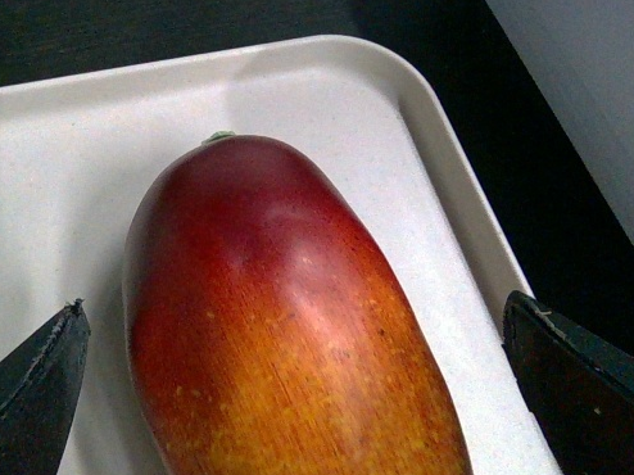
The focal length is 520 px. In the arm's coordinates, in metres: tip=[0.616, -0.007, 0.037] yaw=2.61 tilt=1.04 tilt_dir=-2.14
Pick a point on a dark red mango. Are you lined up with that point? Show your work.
Dark red mango: at (286, 324)
Going straight down, the gripper lands at: (293, 310)
Offset right in the image ~ -0.003 m
Offset up in the image ~ -0.005 m
Image right, in the arm's axes = (cos(yaw), sin(yaw)) = (cos(2.61), sin(2.61)) = (-0.862, 0.507)
Image up, in the arm's axes = (-sin(yaw), cos(yaw)) = (-0.507, -0.862)
Move = offset right * image right + offset up * image up = -0.003 * (-0.862, 0.507) + (-0.005) * (-0.507, -0.862) = (0.005, 0.003) m
Goal = tip + move = (0.616, -0.007) + (0.005, 0.003) = (0.621, -0.004) m
Distance to move = sqrt(0.005**2 + 0.003**2) = 0.006 m
Lined up (within 0.02 m)? 0.006 < 0.02, so yes
